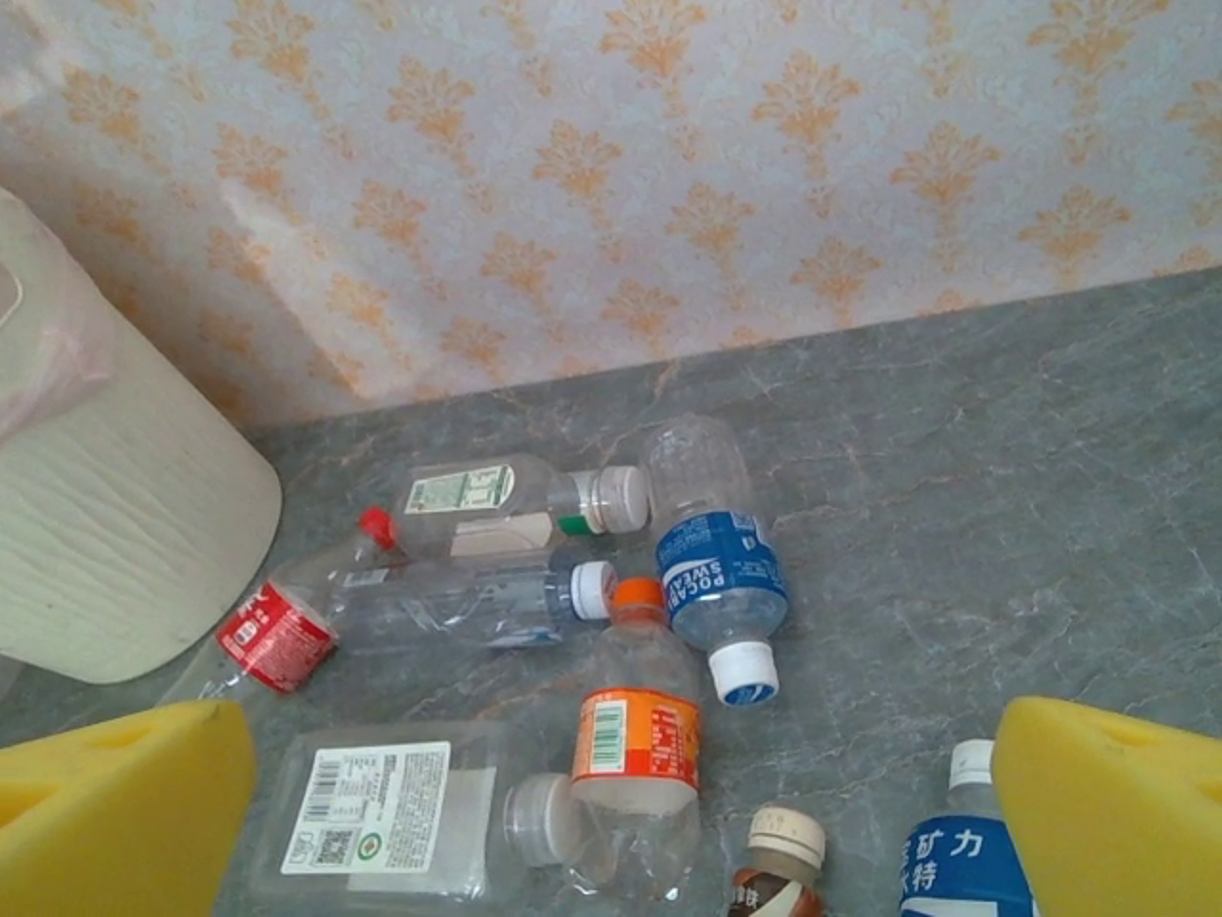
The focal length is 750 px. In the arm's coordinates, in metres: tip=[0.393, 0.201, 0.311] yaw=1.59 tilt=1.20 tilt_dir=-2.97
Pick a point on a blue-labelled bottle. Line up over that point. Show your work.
Blue-labelled bottle: pixel (955, 862)
Going straight down, the gripper lands: below the image
Offset right in the image ≈ 0.039 m
Offset up in the image ≈ 0.029 m
Image right, in the arm's axes = (cos(yaw), sin(yaw)) = (cos(1.59), sin(1.59)) = (-0.019, 1.000)
Image up, in the arm's axes = (-sin(yaw), cos(yaw)) = (-1.000, -0.019)
Move = offset right × image right + offset up × image up = 0.039 × (-0.019, 1.000) + 0.029 × (-1.000, -0.019) = (-0.030, 0.038) m
New position = tip + move = (0.393, 0.201) + (-0.030, 0.038) = (0.363, 0.239) m
Distance to move = √((-0.030)² + 0.038²) = 0.048 m
Lined up before moving (within 0.02 m)? 0.048 ≥ 0.02, so no
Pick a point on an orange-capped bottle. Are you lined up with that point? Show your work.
Orange-capped bottle: pixel (634, 734)
Going straight down, the gripper lands: below the image
Offset right in the image ≈ -0.083 m
Offset up in the image ≈ 0.093 m
Image right, in the arm's axes = (cos(yaw), sin(yaw)) = (cos(1.59), sin(1.59)) = (-0.019, 1.000)
Image up, in the arm's axes = (-sin(yaw), cos(yaw)) = (-1.000, -0.019)
Move = offset right × image right + offset up × image up = -0.083 × (-0.019, 1.000) + 0.093 × (-1.000, -0.019) = (-0.091, -0.085) m
New position = tip + move = (0.393, 0.201) + (-0.091, -0.085) = (0.302, 0.116) m
Distance to move = √((-0.091)² + (-0.085)²) = 0.125 m
Lined up (within 0.02 m)? 0.125 ≥ 0.02, so no
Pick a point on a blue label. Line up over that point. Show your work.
Blue label: pixel (716, 562)
Going straight down, the gripper lands: below the image
Offset right in the image ≈ -0.035 m
Offset up in the image ≈ 0.168 m
Image right, in the arm's axes = (cos(yaw), sin(yaw)) = (cos(1.59), sin(1.59)) = (-0.019, 1.000)
Image up, in the arm's axes = (-sin(yaw), cos(yaw)) = (-1.000, -0.019)
Move = offset right × image right + offset up × image up = -0.035 × (-0.019, 1.000) + 0.168 × (-1.000, -0.019) = (-0.167, -0.038) m
New position = tip + move = (0.393, 0.201) + (-0.167, -0.038) = (0.226, 0.163) m
Distance to move = √((-0.167)² + (-0.038)²) = 0.171 m
Lined up before moving (within 0.02 m)? 0.171 ≥ 0.02, so no
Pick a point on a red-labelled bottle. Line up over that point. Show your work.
Red-labelled bottle: pixel (289, 619)
Going straight down, the gripper lands: below the image
Offset right in the image ≈ -0.309 m
Offset up in the image ≈ 0.193 m
Image right, in the arm's axes = (cos(yaw), sin(yaw)) = (cos(1.59), sin(1.59)) = (-0.019, 1.000)
Image up, in the arm's axes = (-sin(yaw), cos(yaw)) = (-1.000, -0.019)
Move = offset right × image right + offset up × image up = -0.309 × (-0.019, 1.000) + 0.193 × (-1.000, -0.019) = (-0.187, -0.313) m
New position = tip + move = (0.393, 0.201) + (-0.187, -0.313) = (0.206, -0.112) m
Distance to move = √((-0.187)² + (-0.313)²) = 0.365 m
Lined up before moving (within 0.02 m)? 0.365 ≥ 0.02, so no
